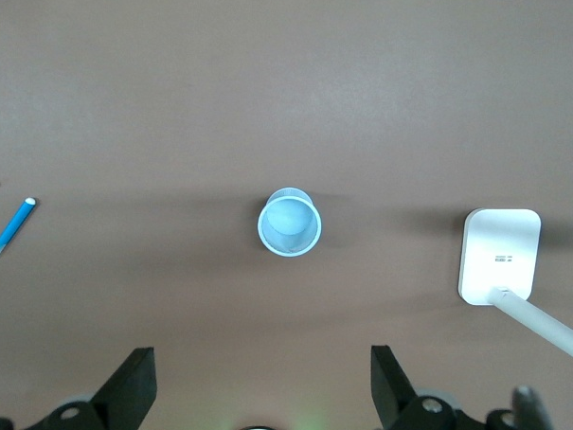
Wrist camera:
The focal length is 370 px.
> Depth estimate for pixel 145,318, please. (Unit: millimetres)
It's roughly 660mm from the lens.
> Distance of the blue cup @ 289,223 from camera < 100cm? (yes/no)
yes
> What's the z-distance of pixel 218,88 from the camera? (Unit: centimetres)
Looks like 58cm.
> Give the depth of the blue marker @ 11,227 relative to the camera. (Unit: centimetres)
62cm.
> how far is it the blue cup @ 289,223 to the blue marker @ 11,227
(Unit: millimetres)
About 471mm, straight-line.
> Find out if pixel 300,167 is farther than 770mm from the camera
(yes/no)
no
